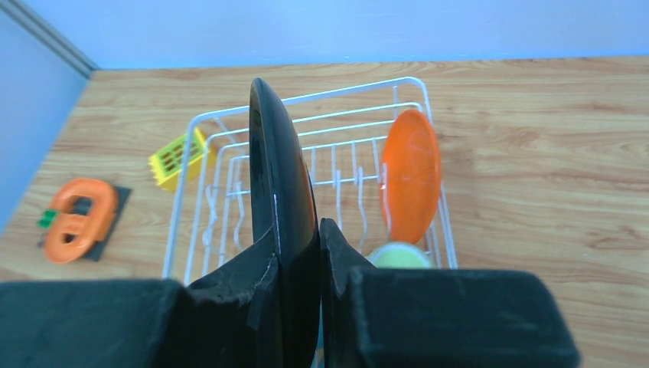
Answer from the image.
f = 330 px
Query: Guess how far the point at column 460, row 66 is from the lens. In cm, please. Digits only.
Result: 52.1
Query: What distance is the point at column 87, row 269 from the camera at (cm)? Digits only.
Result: 51.8
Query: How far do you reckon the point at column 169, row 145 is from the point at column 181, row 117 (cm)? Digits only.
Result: 8.9
